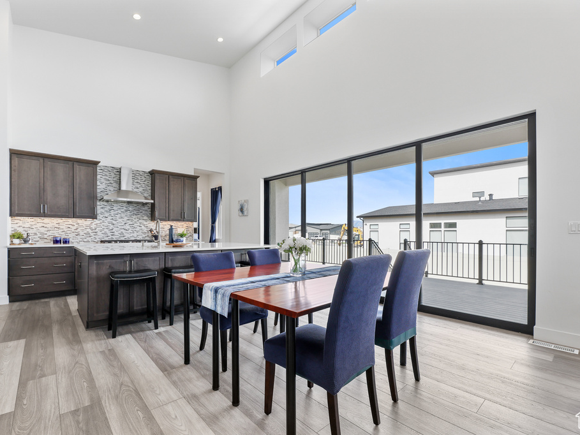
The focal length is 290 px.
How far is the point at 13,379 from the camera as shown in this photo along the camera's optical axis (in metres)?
2.03

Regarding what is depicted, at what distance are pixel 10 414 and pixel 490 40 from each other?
509 cm

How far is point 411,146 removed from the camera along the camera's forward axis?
4016mm

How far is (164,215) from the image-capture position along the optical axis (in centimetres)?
621

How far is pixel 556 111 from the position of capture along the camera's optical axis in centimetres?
287

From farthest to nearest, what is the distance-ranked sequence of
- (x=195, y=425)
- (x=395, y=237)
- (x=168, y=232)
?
(x=168, y=232) → (x=395, y=237) → (x=195, y=425)

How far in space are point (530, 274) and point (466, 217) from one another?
88 centimetres

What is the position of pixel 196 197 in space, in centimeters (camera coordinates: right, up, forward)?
(-218, 47, 678)

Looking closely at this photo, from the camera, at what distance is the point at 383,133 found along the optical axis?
13.8 feet

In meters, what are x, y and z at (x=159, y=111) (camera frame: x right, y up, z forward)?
(-2.95, 2.38, 6.50)

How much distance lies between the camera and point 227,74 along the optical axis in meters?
7.56

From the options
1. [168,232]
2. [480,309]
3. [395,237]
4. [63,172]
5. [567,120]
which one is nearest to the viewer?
[567,120]

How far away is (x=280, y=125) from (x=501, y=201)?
4017mm

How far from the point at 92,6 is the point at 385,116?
5.22 meters

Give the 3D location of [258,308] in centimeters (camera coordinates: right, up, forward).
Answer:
(-27, -77, 247)

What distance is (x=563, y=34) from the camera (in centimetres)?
283

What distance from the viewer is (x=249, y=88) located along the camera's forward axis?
6.88 metres

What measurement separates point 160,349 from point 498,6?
15.8ft

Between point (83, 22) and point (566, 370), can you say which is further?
point (83, 22)

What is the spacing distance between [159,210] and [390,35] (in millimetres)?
5182

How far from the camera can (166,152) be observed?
6545 mm

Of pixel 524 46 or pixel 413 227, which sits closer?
pixel 524 46

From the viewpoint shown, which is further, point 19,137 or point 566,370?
point 19,137
